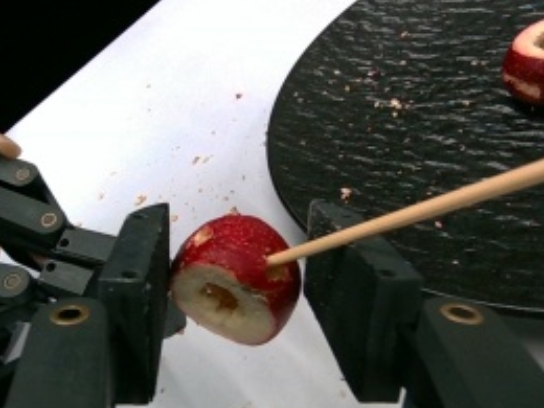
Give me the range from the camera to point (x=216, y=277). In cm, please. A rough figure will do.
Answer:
about 9 centimetres
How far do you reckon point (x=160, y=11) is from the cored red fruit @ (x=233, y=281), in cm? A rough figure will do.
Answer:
about 45 centimetres
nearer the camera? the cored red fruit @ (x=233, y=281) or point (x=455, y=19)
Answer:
the cored red fruit @ (x=233, y=281)
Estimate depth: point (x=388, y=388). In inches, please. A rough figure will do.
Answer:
about 3 inches
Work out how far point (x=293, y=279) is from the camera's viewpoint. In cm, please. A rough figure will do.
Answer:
about 9 centimetres
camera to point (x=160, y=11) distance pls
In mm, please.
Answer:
about 472 millimetres
